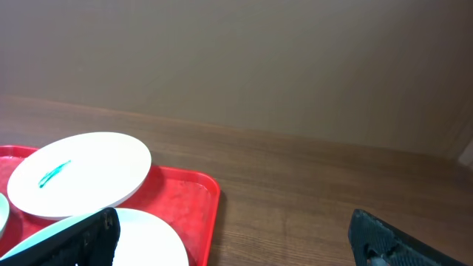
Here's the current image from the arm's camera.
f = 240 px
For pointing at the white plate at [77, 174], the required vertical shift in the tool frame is down.
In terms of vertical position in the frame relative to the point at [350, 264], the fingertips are further up.
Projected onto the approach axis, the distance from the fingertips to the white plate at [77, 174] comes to 24.1 cm.
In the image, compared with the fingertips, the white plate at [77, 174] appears higher.
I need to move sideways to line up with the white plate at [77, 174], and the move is 24.9 cm left.
